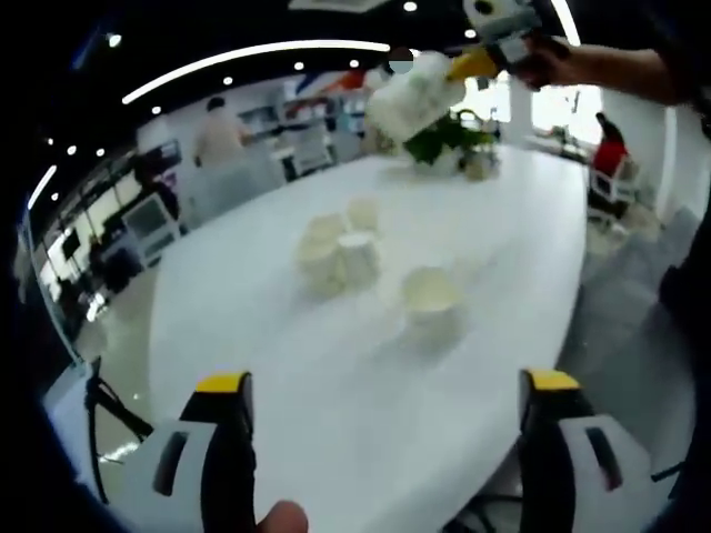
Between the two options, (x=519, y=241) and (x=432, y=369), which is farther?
(x=519, y=241)

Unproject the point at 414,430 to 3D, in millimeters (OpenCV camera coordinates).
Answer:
(35, 162, 203)

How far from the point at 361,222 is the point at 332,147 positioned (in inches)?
101.69

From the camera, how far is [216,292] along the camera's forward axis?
1.403 feet

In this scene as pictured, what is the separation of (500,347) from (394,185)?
2.227 ft

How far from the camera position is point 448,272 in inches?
15.57

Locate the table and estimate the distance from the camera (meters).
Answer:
(333, 378), 0.264 meters

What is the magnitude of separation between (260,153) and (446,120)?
84.3cm

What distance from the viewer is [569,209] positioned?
56.7 cm

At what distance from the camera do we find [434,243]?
0.47 m

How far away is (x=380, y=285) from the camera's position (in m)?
0.39

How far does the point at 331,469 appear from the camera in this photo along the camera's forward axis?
0.570 feet

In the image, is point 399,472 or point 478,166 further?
point 478,166

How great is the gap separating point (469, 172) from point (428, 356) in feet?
2.54

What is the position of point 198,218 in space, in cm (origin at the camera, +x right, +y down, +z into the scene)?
(-84.2, -25.3, 82.9)

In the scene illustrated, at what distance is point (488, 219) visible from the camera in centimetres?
53.7

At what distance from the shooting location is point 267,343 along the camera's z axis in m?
0.31

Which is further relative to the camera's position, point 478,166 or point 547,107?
point 547,107

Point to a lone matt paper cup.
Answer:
[431,300]
